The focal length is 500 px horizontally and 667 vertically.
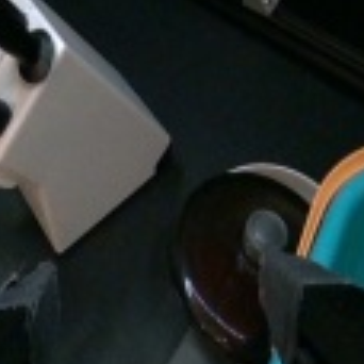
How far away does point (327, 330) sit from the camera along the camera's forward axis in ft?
0.355

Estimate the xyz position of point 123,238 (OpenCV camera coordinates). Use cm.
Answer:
(-5.0, 3.5, 41.8)

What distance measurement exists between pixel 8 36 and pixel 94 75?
6.8cm

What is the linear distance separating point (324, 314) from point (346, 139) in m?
0.355

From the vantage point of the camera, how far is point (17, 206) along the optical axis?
0.441 m

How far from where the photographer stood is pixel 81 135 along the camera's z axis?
0.359 metres

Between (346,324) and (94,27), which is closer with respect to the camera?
(346,324)

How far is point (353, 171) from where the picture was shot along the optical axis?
272 mm

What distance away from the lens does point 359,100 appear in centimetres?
44.5

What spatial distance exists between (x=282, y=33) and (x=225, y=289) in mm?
220

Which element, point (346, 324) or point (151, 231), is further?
point (151, 231)

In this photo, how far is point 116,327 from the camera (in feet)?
1.254

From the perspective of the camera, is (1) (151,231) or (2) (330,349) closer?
(2) (330,349)

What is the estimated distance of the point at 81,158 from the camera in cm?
36.9

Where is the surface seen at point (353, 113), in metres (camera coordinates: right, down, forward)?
(0.147, -0.044, 0.454)

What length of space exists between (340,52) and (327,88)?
27 mm

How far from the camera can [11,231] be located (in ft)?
1.399

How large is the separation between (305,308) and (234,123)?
0.348 meters

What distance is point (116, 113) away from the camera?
0.373 m

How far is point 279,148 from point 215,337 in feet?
0.522

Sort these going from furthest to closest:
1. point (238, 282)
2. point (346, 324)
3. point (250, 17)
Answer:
1. point (250, 17)
2. point (238, 282)
3. point (346, 324)

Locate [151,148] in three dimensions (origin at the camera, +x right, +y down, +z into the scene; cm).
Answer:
(-2.6, -2.0, 41.9)

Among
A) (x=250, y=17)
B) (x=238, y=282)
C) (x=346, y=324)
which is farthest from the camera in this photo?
(x=250, y=17)
